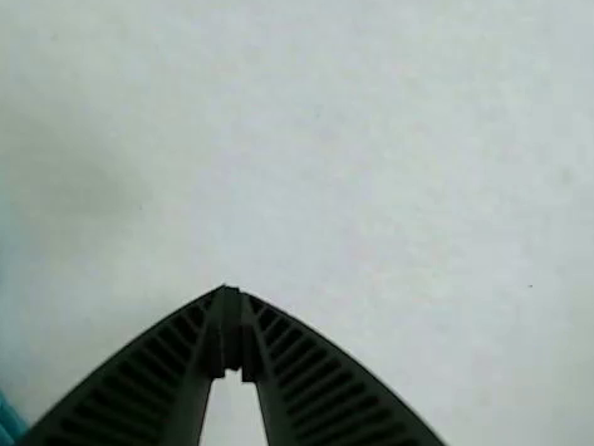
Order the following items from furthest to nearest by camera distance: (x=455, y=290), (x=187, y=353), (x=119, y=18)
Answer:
1. (x=455, y=290)
2. (x=119, y=18)
3. (x=187, y=353)

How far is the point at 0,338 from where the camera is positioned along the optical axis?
0.577 ft

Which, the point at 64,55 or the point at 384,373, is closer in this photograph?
the point at 64,55

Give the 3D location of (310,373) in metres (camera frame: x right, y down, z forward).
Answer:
(0.002, 0.026, 0.100)

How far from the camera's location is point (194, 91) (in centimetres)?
14.9

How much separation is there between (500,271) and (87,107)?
12.8 cm

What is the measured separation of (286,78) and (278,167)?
0.024 m

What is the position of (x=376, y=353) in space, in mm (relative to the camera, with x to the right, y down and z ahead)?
(25, 42, 184)

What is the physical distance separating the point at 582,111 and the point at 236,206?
97mm

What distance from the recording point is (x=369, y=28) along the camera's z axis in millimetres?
145

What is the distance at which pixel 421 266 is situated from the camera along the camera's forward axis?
0.172 m

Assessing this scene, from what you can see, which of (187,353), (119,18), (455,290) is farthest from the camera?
(455,290)

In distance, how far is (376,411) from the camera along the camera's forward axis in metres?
0.092

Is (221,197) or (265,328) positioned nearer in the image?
(265,328)

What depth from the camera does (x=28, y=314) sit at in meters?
0.173

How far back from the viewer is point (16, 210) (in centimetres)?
16.0

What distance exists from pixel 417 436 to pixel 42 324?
5.14 inches

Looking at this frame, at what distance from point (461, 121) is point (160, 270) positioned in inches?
3.79

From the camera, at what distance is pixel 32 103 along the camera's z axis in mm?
149

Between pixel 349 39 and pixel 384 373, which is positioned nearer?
pixel 349 39

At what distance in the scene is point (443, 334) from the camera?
0.596 ft

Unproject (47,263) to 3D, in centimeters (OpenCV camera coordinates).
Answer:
(-7.5, 1.2, 16.7)

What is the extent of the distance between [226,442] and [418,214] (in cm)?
10.4
